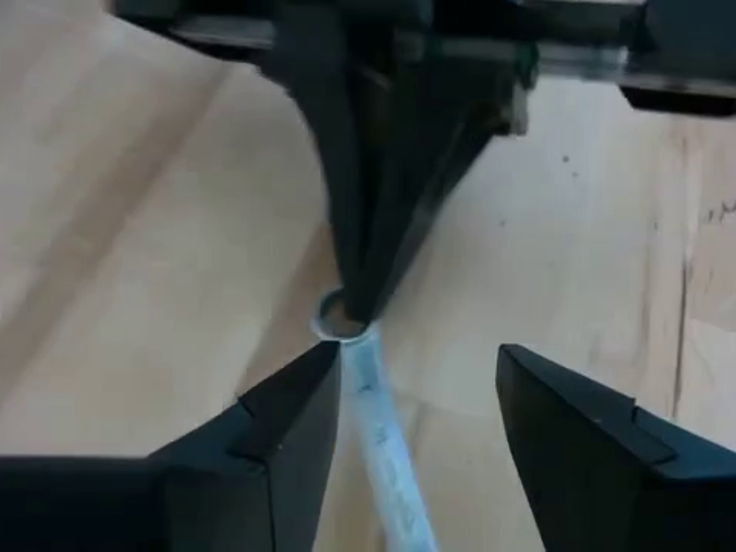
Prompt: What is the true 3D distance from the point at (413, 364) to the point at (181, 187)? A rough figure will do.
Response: About 11 cm, straight-line.

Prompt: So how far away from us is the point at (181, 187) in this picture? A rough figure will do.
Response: Somewhere near 20 cm.

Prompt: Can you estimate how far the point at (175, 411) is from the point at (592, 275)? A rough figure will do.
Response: It comes to 15 cm.

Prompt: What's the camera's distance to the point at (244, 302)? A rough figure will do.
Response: It's about 17 cm away.

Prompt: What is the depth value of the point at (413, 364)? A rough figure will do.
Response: Somewhere near 16 cm.

